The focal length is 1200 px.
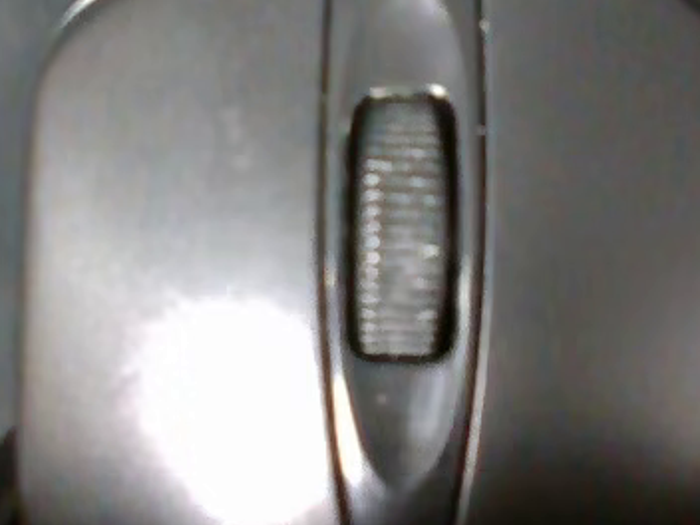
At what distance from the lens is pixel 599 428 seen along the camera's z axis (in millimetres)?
90

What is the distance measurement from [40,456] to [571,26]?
5.1 centimetres

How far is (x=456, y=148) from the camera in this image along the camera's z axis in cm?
9.0

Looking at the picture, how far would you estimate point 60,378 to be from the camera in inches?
3.55

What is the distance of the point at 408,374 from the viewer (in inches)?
3.53

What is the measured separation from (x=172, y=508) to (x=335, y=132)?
0.099 feet

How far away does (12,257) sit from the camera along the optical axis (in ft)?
0.41

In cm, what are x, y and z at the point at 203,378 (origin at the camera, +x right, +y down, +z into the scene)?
(-1.1, 0.9, 8.9)

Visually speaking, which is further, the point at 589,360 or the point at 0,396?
the point at 0,396

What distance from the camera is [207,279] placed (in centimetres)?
8.9

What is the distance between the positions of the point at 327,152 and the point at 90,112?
18 millimetres

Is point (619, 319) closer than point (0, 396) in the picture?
Yes

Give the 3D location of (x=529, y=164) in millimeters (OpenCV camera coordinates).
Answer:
(13, -7, 90)

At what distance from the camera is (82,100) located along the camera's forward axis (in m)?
0.09

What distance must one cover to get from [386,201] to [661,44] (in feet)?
0.08

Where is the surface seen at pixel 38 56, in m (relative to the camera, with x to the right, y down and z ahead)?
(-0.030, -0.020, 0.116)

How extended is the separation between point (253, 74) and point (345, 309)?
0.74 inches

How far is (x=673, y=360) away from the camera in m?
0.09

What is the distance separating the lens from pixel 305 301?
89 mm

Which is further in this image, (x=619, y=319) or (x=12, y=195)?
(x=12, y=195)
